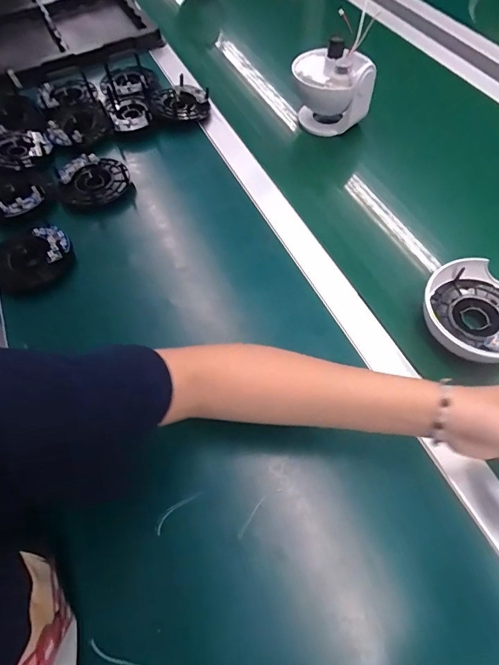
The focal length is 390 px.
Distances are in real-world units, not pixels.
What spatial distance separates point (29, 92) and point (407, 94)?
2.106 ft

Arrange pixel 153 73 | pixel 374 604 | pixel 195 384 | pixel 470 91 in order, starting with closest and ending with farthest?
pixel 195 384 < pixel 374 604 < pixel 470 91 < pixel 153 73

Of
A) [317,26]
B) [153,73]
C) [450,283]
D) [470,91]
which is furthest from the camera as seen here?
[317,26]

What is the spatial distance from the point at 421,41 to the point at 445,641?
78.8 cm

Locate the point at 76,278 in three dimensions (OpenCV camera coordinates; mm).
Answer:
(-216, -68, 492)

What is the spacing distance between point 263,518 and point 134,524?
113 millimetres

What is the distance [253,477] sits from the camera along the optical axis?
0.359m

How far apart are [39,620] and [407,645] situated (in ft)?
1.038

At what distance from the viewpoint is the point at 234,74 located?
755mm

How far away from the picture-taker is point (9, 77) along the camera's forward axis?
70.9 cm

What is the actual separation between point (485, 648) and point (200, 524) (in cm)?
26.5

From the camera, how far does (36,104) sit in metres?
0.649

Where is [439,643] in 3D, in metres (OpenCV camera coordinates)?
(0.169, 0.277, 0.350)

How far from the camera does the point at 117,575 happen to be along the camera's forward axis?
332mm

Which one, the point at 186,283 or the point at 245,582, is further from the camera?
the point at 186,283

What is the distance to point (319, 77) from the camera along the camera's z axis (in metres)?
0.572

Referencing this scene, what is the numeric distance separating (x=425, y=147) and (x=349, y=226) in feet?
0.688

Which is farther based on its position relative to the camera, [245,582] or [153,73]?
[153,73]

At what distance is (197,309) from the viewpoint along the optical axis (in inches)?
18.36

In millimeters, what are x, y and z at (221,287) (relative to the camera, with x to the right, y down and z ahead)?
(-33, -54, 468)

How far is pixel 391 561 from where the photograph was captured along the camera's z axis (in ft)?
1.285

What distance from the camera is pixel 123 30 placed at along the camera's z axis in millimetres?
788
